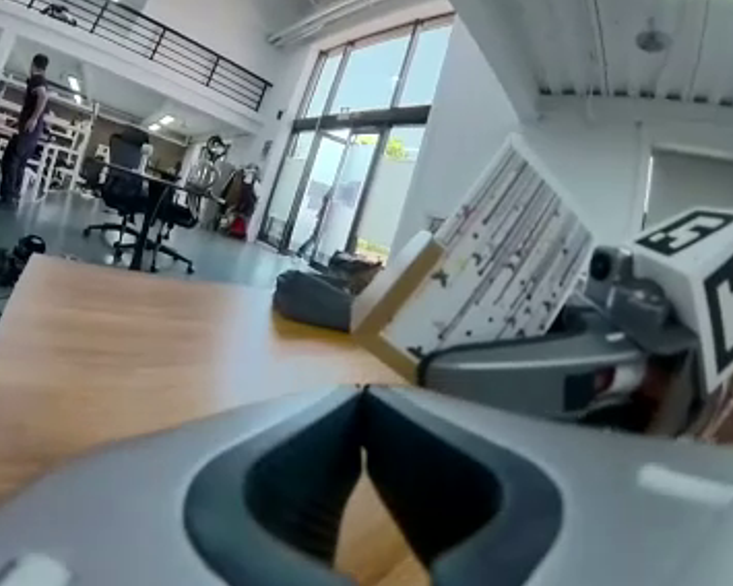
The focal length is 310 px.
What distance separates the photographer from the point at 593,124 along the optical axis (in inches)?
85.18

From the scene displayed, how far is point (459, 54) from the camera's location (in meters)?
2.916

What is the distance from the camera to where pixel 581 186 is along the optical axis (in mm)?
2296

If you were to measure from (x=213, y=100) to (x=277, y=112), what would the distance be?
4.016 ft

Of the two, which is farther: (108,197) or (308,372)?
(108,197)

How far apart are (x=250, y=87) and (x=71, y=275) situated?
616.6cm

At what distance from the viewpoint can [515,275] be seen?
0.544 feet

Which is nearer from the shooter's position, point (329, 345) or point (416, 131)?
point (329, 345)

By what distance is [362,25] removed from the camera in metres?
3.889

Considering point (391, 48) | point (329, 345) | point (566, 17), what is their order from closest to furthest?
point (329, 345)
point (566, 17)
point (391, 48)

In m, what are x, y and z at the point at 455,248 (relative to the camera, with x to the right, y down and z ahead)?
(0.046, -0.022, 0.157)

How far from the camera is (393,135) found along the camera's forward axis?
3.832 m

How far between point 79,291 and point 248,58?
6328 millimetres

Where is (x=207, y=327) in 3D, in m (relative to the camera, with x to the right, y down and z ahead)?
(-0.314, 0.076, 0.586)

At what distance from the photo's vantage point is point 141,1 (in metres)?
2.916

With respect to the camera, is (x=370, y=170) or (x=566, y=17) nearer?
(x=566, y=17)

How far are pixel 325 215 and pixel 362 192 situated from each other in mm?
709

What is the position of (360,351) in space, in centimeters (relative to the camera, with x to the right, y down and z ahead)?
(-1.5, 14.5, 77.1)

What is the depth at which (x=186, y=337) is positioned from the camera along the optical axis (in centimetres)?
51.4

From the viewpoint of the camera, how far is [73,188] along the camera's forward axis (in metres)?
3.591

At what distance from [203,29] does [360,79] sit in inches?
120.24

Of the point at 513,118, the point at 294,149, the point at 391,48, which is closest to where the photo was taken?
the point at 513,118

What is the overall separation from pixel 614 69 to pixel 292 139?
189.50 inches
